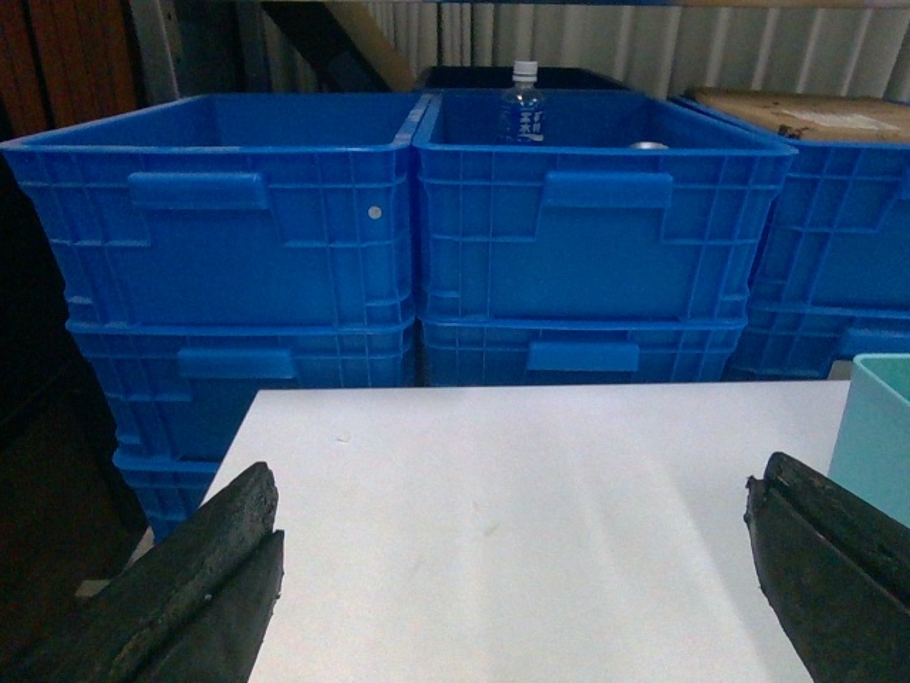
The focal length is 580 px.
Is the blue box at <213, 209> found on the right side of the jaws from the camera's view? True or false?
false
What is the projected distance from the fingertips to the blue box at <213, 209> along the approach direction? Round it.
38 cm
